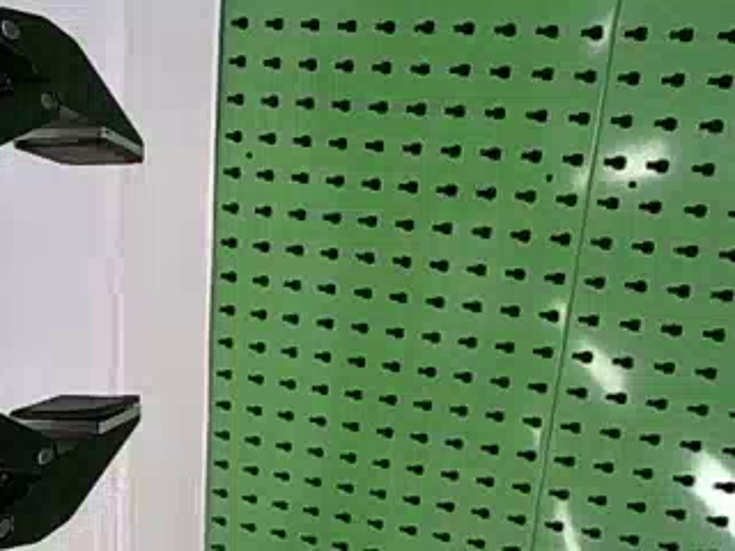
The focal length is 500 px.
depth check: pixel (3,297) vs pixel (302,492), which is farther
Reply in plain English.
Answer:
That's pixel (302,492).
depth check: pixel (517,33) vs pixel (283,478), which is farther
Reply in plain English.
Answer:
That's pixel (283,478).
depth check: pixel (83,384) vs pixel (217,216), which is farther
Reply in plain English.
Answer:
That's pixel (217,216).
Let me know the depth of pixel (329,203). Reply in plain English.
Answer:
Roughly 71.1 cm from the viewpoint.
